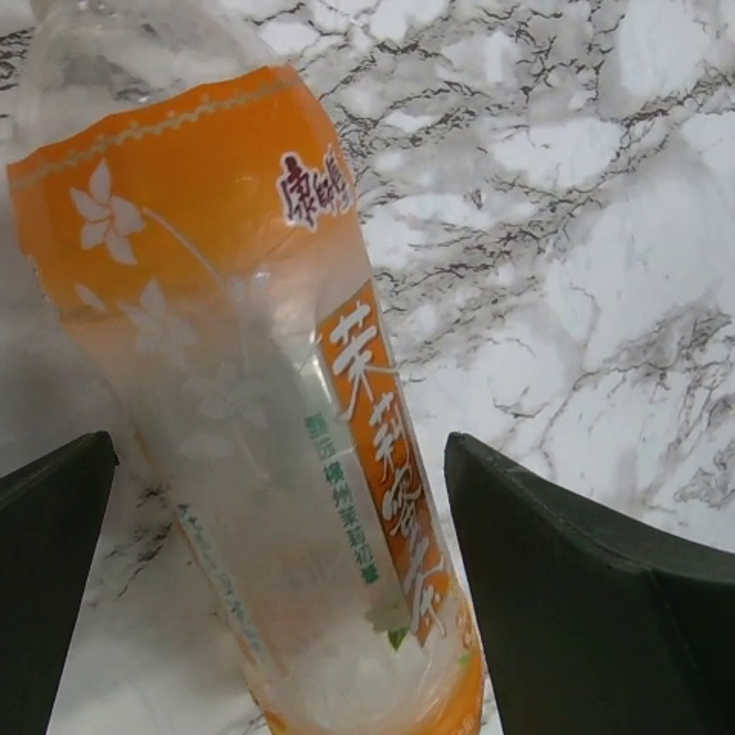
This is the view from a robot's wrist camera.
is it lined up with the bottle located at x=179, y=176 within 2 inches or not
No.
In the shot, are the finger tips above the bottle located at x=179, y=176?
No.
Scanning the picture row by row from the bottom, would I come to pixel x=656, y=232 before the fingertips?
No.
